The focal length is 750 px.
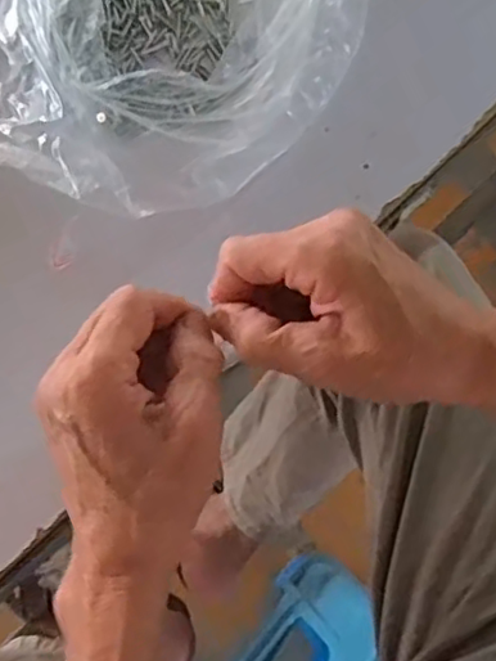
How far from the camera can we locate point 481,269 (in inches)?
51.77

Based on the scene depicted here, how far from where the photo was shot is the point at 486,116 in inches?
18.53

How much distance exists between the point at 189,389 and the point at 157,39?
0.28 metres

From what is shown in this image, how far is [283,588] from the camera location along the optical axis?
38.64 inches

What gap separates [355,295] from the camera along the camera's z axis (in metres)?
0.31

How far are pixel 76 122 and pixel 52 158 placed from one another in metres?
0.03

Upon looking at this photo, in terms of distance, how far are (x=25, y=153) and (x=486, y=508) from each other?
0.38 metres

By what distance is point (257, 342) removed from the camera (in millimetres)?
321

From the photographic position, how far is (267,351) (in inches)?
12.61

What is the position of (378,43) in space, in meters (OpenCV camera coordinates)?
(0.086, -0.189, 0.490)

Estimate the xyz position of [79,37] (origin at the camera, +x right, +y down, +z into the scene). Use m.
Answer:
(-0.100, -0.173, 0.428)

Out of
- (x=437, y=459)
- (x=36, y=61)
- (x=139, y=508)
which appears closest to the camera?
(x=139, y=508)

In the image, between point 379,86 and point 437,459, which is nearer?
point 379,86

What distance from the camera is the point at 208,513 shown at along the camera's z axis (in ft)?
2.72

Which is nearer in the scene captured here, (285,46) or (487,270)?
(285,46)

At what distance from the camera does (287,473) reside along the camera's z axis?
74.1cm

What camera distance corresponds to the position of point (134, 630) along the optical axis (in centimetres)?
30.2

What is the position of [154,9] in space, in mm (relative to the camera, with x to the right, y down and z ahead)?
(-62, -213, 483)

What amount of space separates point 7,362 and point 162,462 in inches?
6.09

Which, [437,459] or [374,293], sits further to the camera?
[437,459]

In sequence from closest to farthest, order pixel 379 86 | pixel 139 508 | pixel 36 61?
pixel 139 508, pixel 36 61, pixel 379 86

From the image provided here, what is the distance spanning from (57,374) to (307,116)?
9.29 inches

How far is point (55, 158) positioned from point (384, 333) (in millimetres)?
221
